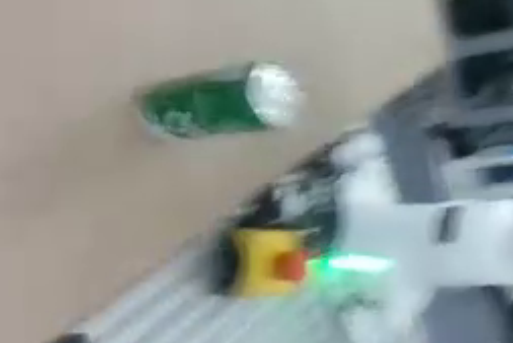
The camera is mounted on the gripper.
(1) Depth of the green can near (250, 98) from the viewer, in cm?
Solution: I'd say 52.3 cm.
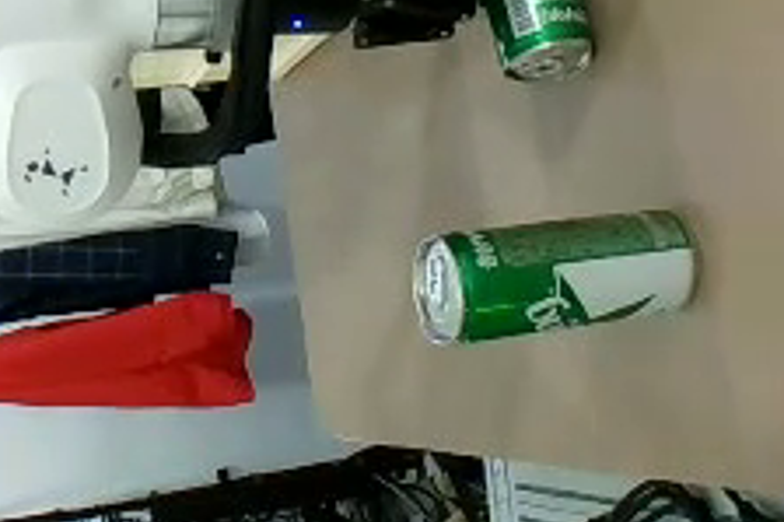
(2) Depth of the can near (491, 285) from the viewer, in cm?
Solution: I'd say 56.1 cm.
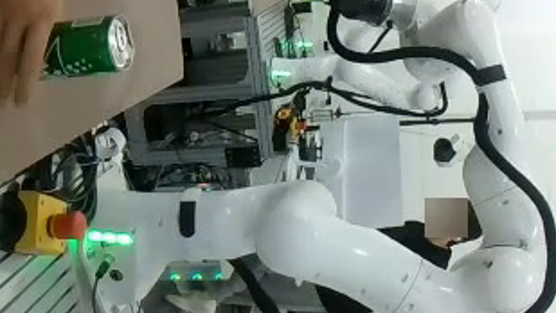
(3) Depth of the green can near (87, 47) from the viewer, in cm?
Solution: I'd say 54.4 cm.
